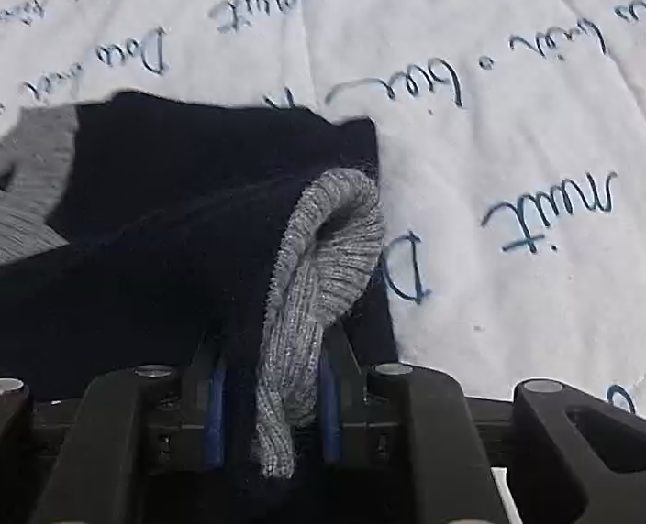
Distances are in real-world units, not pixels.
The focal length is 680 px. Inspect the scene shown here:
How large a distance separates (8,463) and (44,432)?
1.1 centimetres

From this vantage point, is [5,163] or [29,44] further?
[29,44]

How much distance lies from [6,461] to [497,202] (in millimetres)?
166

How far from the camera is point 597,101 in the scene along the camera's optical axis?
21.3 cm

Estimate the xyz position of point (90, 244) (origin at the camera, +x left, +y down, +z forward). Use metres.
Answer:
(0.081, -0.005, 0.230)

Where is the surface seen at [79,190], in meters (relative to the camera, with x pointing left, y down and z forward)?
(0.093, -0.026, 0.251)

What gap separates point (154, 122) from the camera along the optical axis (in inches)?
10.05

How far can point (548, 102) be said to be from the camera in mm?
218

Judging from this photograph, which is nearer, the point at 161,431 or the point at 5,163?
the point at 161,431

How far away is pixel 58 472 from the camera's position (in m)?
0.070

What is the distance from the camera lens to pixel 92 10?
0.311 m

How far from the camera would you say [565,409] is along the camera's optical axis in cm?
8.8

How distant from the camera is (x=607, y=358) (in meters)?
0.174

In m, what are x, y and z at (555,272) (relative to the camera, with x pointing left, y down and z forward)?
(-0.067, 0.004, 0.191)

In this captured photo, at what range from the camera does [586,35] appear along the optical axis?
8.91 inches

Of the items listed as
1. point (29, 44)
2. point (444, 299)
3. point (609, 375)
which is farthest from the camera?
point (29, 44)

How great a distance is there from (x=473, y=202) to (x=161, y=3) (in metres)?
0.179

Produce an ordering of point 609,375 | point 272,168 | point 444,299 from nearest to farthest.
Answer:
point 609,375 < point 444,299 < point 272,168

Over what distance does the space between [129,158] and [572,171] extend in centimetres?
15.9

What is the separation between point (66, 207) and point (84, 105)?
0.053 m

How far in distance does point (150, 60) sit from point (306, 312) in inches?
7.48

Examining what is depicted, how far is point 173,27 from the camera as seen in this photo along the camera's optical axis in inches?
11.25

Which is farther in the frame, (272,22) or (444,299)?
(272,22)
